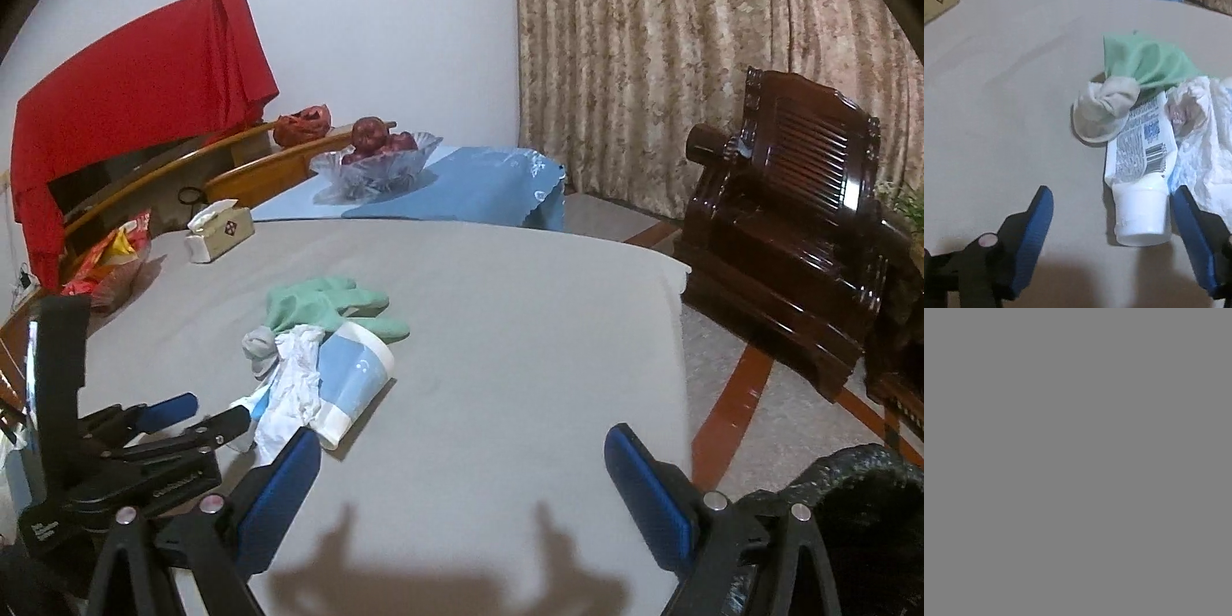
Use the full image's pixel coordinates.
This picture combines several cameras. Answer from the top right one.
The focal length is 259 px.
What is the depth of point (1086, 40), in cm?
27.5
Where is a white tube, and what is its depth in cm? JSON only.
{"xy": [1138, 164], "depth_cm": 14.5}
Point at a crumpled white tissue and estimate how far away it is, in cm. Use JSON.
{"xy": [1212, 142], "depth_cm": 13.5}
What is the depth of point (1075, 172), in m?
0.16
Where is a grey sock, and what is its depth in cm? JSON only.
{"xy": [1106, 105], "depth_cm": 15.2}
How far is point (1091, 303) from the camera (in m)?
0.10
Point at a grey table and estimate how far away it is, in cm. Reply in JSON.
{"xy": [944, 114], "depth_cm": 18.5}
